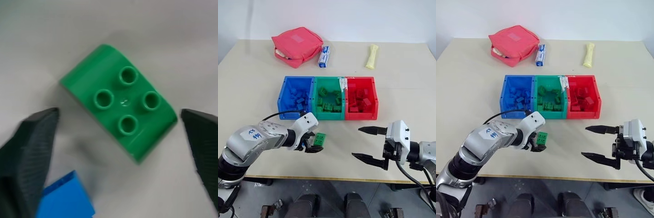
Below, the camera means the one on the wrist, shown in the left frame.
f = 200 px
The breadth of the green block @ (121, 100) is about 1.3 inches.
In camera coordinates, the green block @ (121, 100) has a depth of 3.9 inches.
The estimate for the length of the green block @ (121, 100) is 2.3 inches.
